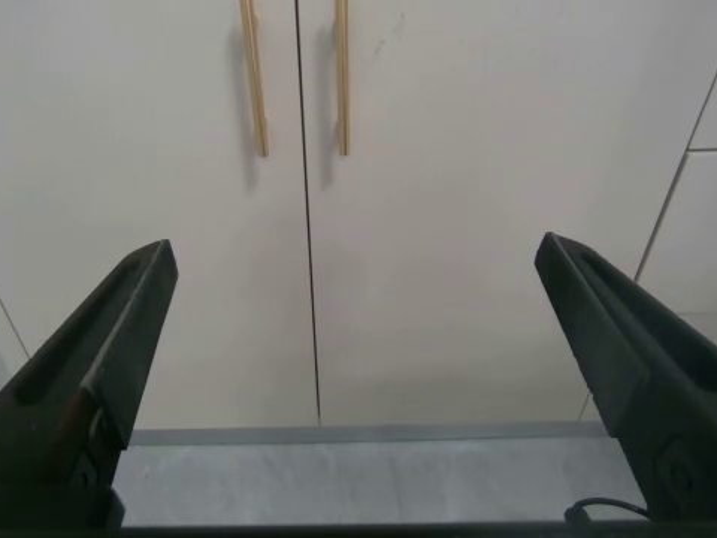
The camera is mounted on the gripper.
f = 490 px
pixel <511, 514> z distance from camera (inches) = 29.7
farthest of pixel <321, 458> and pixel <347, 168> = pixel <321, 458>
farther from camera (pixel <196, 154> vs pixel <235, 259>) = pixel <235, 259>
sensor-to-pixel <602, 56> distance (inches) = 18.6
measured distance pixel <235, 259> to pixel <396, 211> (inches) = 7.7
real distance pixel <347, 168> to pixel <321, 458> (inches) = 20.0
